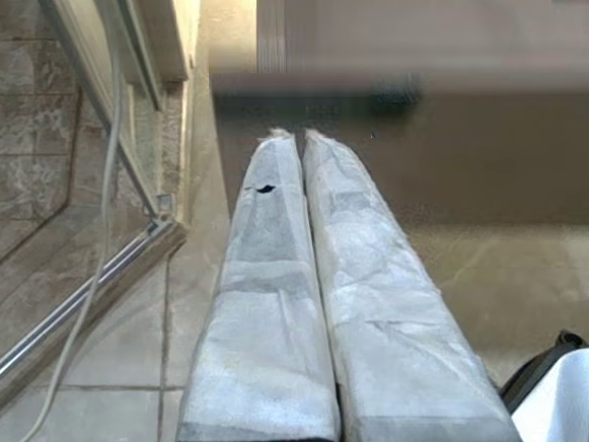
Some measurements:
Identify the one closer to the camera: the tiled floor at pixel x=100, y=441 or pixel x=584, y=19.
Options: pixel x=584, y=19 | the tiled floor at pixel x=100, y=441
pixel x=584, y=19
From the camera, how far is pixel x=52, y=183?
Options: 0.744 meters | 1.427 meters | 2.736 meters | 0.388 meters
0.744 meters
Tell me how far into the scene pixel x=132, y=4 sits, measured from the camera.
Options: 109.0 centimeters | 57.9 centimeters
57.9 centimeters
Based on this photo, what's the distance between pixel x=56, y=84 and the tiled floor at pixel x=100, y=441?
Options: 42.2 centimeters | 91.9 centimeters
42.2 centimeters
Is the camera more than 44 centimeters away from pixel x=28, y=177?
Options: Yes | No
Yes
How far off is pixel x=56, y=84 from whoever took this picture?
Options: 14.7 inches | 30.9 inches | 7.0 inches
30.9 inches
